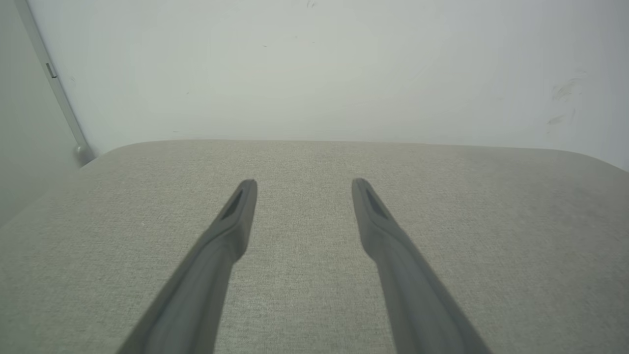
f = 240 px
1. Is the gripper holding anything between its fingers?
No, nothing.
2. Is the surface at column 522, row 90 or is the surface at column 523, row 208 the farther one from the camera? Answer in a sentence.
Between the surface at column 522, row 90 and the surface at column 523, row 208, the object deeper in the scene is the surface at column 522, row 90.
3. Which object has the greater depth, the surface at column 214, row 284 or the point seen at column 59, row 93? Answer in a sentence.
Of the pair the surface at column 214, row 284 and the point seen at column 59, row 93, the one farther out is the point seen at column 59, row 93.
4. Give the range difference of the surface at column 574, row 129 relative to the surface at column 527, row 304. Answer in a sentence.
Behind the surface at column 527, row 304, at a greater camera distance, sits the surface at column 574, row 129, by 50.3 cm.
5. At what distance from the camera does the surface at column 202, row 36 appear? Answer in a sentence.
The surface at column 202, row 36 lies at roughly 57.0 cm from the camera.
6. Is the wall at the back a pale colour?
Yes, the back wall is pale, close to white.
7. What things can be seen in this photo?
Two grey gripper fingers, a plain grey-beige surface, pale walls and a narrow strip at the upper left.
